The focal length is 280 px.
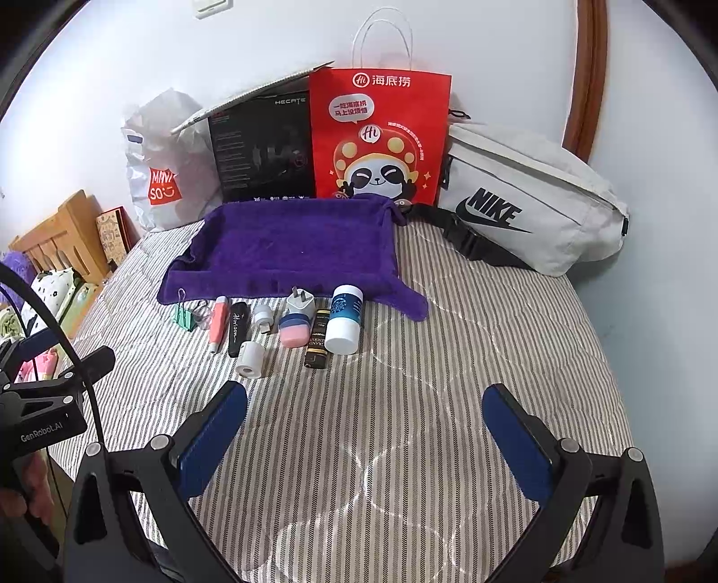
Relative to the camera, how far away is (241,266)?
394 millimetres

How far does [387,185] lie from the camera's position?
465mm

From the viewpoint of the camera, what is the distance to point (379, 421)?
24.8 centimetres

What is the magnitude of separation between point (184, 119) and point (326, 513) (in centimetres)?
70.4

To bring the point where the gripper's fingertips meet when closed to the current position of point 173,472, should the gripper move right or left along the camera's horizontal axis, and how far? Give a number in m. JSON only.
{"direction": "left", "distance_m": 0.055}

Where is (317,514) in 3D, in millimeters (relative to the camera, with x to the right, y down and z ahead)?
(-41, 181, 185)

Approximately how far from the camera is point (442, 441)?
232 millimetres

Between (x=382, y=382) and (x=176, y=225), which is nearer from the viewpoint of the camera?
(x=382, y=382)

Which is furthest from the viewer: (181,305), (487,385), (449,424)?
(181,305)

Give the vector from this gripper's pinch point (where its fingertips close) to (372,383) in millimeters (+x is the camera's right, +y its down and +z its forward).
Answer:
(7, 45, 148)

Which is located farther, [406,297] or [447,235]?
[447,235]

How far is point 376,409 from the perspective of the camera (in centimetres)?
25.6

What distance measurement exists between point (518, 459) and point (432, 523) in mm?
177

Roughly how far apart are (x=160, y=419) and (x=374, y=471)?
0.242 meters

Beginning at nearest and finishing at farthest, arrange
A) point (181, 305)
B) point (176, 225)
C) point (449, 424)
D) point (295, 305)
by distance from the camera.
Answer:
point (449, 424), point (295, 305), point (181, 305), point (176, 225)

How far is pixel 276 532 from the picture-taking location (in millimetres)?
169

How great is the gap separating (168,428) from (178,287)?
0.688 feet

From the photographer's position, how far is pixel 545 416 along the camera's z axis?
0.238m

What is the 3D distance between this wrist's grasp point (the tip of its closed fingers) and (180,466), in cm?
9.2

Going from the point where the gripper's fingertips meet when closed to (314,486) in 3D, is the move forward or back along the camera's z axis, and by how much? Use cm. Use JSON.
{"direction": "forward", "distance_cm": 7.4}

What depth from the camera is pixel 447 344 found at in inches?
12.14

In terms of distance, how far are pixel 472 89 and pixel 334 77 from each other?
0.281 metres

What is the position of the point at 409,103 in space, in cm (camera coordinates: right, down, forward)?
(7.2, -32.6, 35.5)

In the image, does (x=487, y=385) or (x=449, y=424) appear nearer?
(x=449, y=424)

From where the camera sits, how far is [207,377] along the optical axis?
27.2 cm

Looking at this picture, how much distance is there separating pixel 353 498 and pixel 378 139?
0.495 m

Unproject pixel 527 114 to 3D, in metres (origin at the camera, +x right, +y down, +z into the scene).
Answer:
(0.354, -0.413, 0.411)
